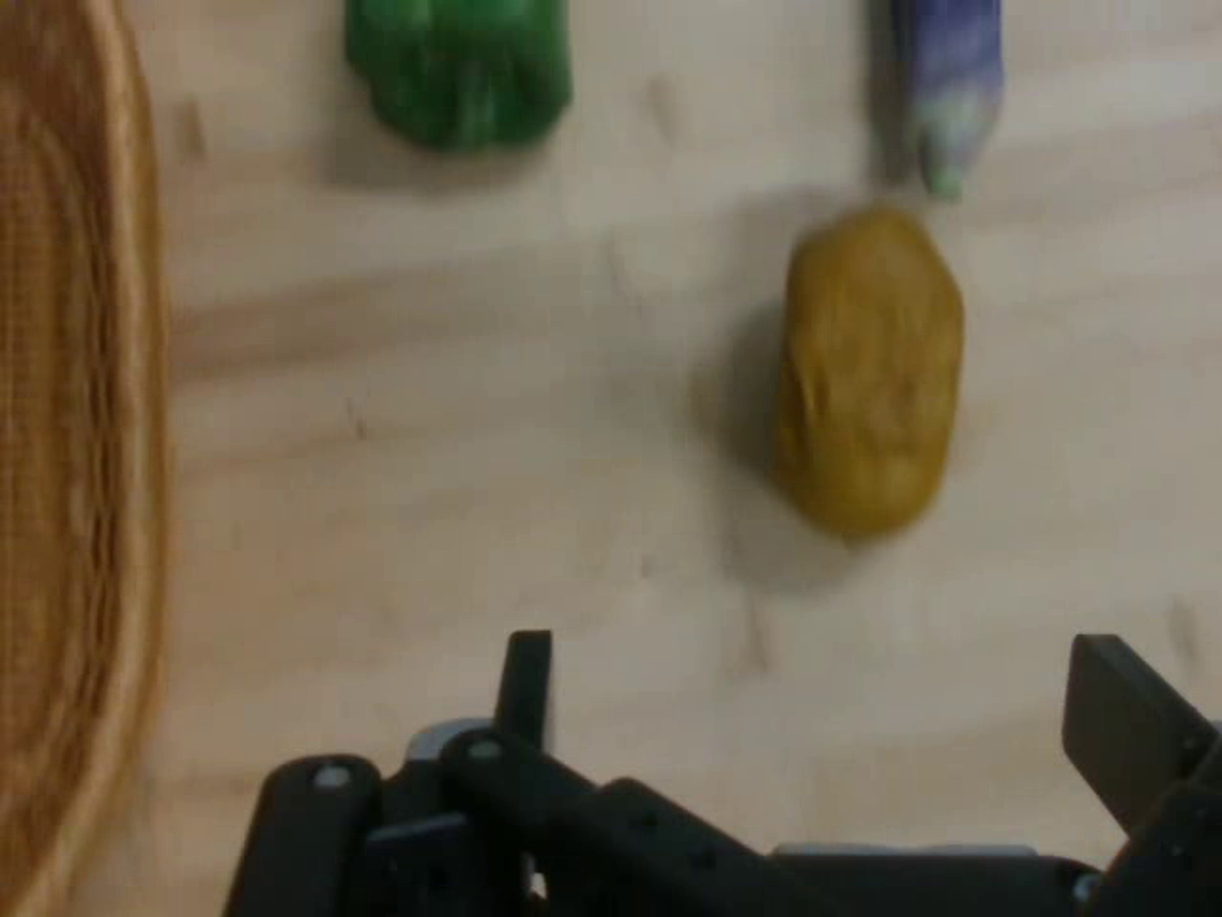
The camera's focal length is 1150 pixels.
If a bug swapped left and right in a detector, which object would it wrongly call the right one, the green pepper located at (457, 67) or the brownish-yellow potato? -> The green pepper
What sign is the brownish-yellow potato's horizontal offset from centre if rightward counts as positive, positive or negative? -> Positive
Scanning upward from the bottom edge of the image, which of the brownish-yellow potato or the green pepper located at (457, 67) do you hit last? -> The green pepper
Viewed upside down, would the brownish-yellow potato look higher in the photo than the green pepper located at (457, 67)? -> Yes
